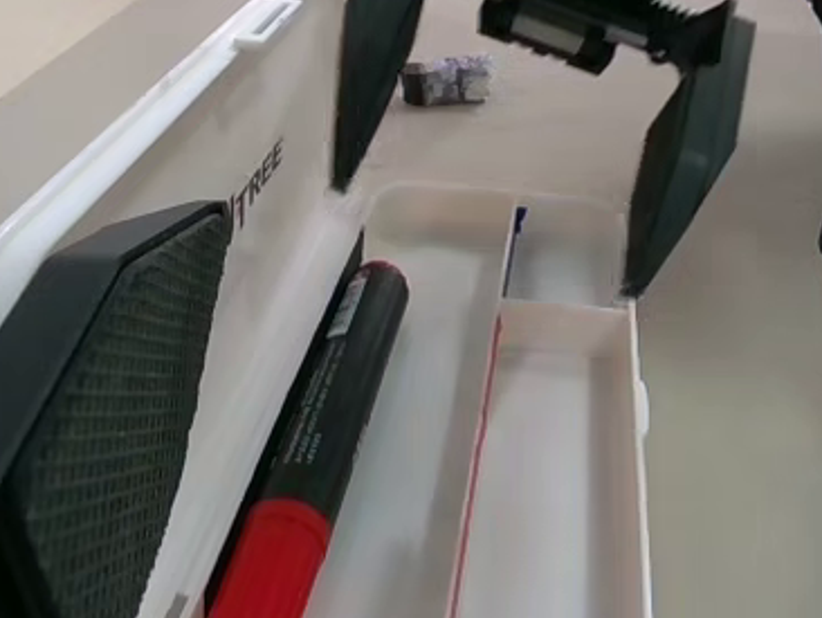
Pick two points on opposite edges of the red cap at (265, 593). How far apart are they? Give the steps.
Real size ≈ 1.7 cm
Endpoints: (226, 579), (304, 608)
Size in pixels = √((304 - 226)² + (608 - 579)²) = 83 px
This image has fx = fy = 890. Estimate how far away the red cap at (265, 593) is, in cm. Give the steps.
Depth = focal length × real size / size in pixels = 890 × 1.7 / 83 = 18.2 cm
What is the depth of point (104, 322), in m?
0.07
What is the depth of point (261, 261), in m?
0.21
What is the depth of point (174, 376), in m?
0.09
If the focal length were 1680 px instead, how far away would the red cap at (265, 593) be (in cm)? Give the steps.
Depth = focal length × real size / size in pixels = 1680 × 1.7 / 83 = 34.4 cm
